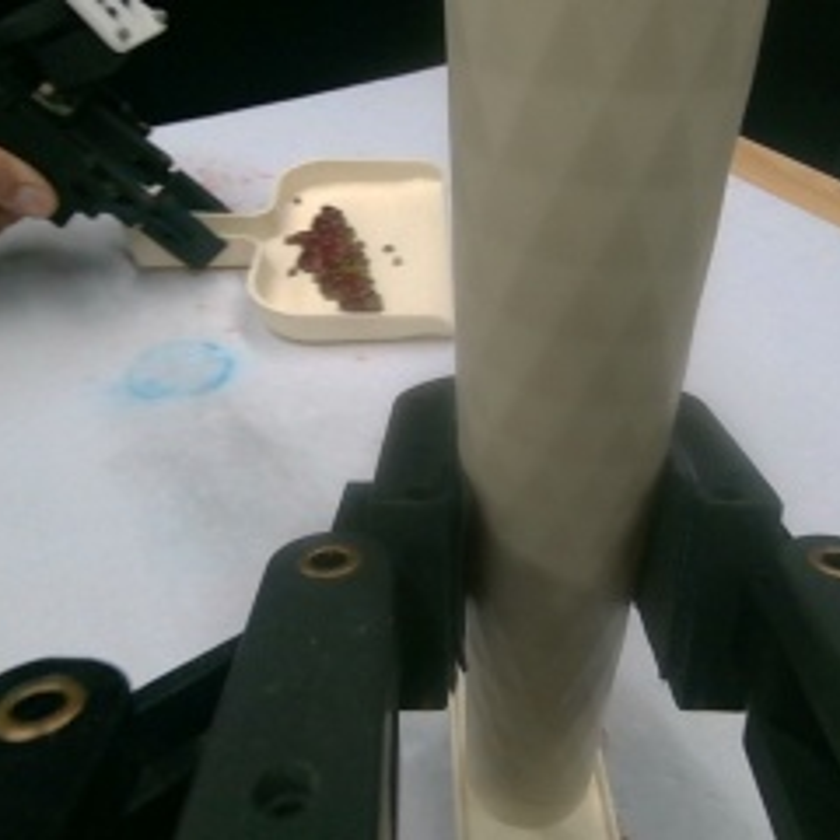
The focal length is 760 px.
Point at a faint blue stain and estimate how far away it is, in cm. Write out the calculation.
Pixel: (180, 369)
Endpoints: (129, 375), (233, 362)
Apparent span = sqrt((233 - 129)^2 + (375 - 362)^2) = 105 px
Actual span: about 4.8 cm
Distance from the camera = focal length * actual span / apparent span = 760 * 4.8 / 105 = 34.7 cm
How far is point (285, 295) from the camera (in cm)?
40.5
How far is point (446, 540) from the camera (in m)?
0.08
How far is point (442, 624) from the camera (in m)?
0.08
